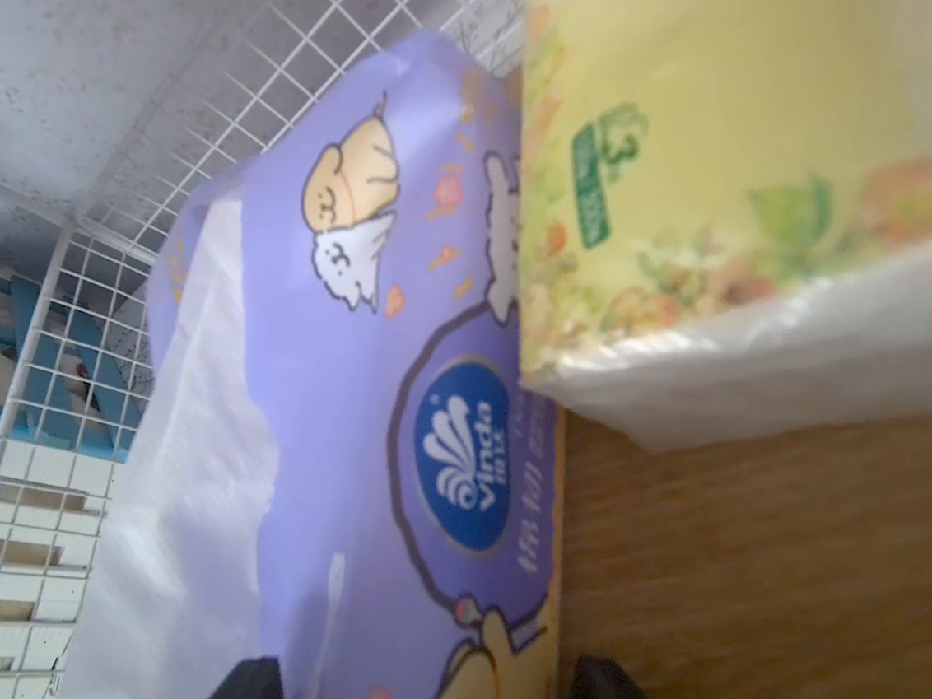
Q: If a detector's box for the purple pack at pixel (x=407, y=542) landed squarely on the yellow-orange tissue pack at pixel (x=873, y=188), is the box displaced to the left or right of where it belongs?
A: Right
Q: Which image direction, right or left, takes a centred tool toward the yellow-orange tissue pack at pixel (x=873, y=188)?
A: Right
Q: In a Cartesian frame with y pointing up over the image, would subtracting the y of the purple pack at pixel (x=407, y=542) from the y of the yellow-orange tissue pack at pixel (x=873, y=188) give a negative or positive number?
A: Positive
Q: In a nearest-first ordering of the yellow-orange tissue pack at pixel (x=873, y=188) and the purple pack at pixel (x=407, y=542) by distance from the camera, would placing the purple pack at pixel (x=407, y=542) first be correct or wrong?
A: Wrong
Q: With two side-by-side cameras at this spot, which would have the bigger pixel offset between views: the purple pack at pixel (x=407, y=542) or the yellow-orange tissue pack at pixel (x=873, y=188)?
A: The yellow-orange tissue pack
